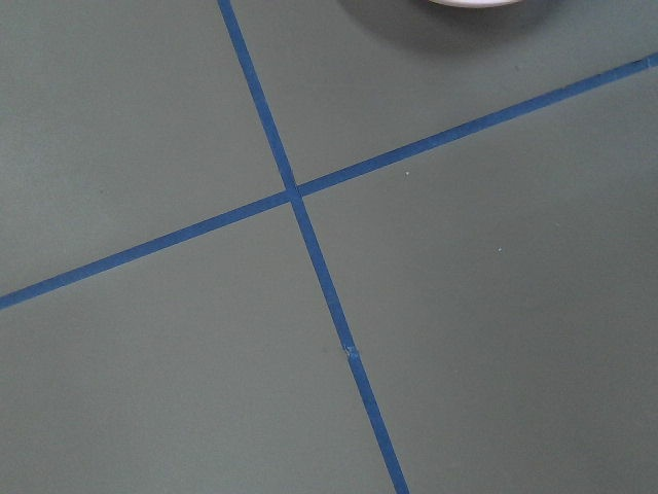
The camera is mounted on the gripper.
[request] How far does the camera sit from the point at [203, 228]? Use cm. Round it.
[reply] 39 centimeters.
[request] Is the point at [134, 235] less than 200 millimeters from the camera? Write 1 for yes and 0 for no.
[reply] 0
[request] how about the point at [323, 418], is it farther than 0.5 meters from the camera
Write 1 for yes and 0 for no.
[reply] 0
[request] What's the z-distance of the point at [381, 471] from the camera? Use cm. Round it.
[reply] 38 centimeters.
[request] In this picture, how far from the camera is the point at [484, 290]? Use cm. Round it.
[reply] 38 centimeters.
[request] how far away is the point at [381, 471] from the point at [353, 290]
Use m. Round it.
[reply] 0.15 meters.
